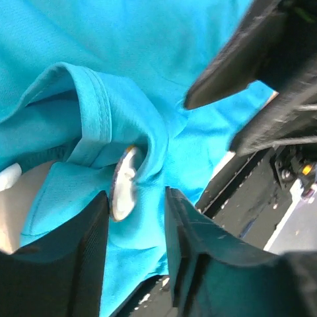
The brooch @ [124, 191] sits 0.009 metres from the gripper's fingertips.
